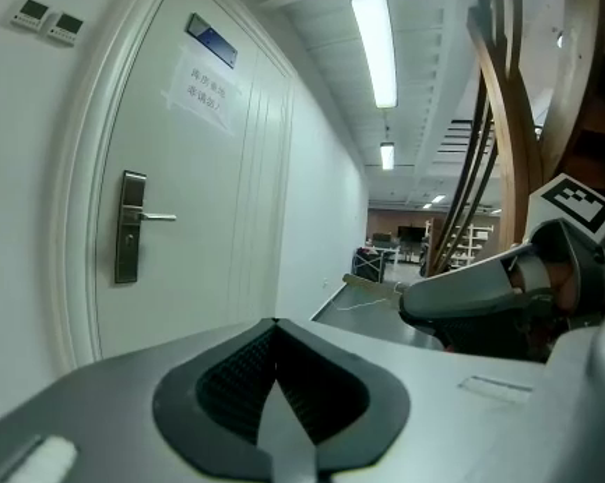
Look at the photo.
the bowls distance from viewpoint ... Not in this picture.
